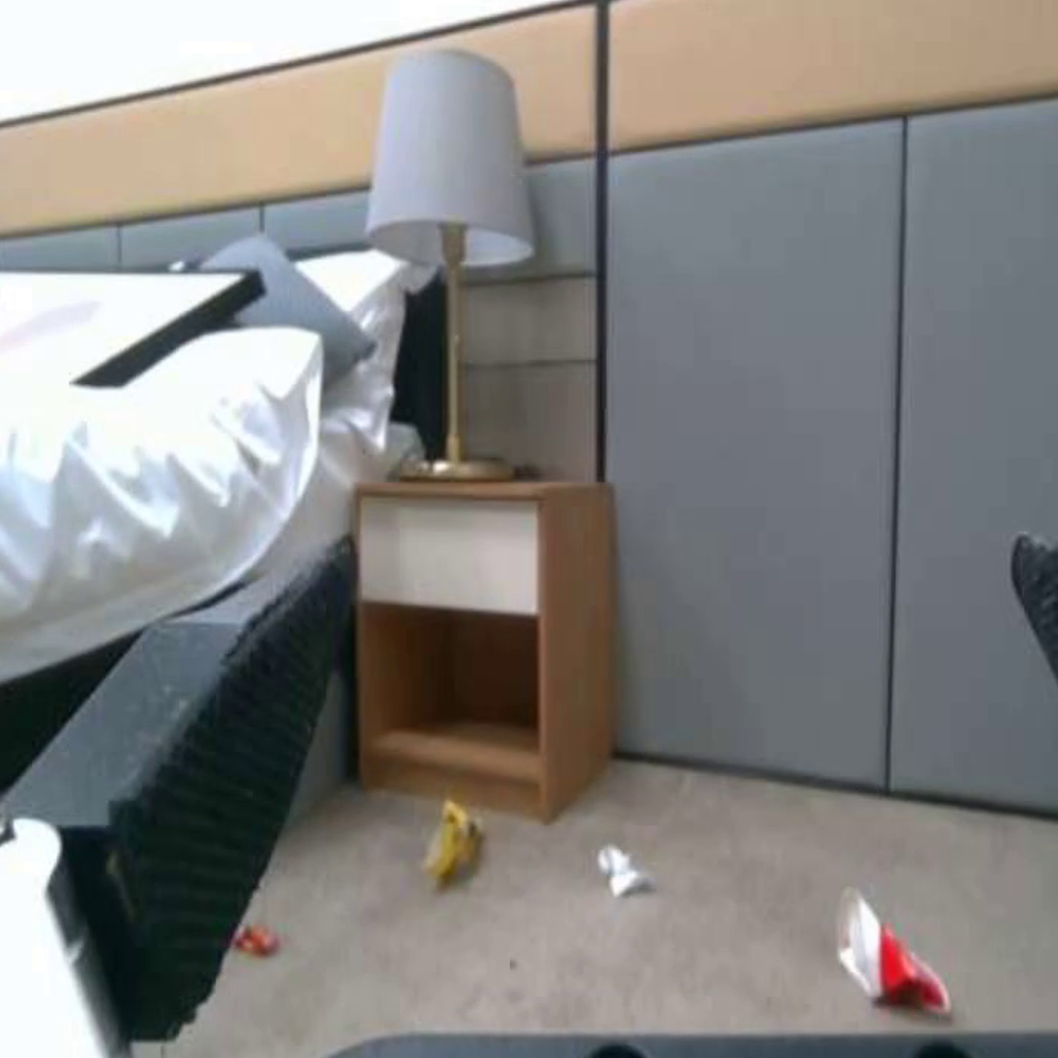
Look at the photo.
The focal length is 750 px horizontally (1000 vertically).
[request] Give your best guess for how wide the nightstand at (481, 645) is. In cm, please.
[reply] Approximately 50.3 centimetres.
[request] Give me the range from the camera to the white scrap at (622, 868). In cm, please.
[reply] Roughly 112.9 centimetres.
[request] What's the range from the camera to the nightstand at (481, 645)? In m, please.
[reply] Approximately 1.632 metres.
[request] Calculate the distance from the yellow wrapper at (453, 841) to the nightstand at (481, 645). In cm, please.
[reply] Close to 51.9 centimetres.
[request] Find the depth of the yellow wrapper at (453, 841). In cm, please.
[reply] I'd say 114.7 centimetres.
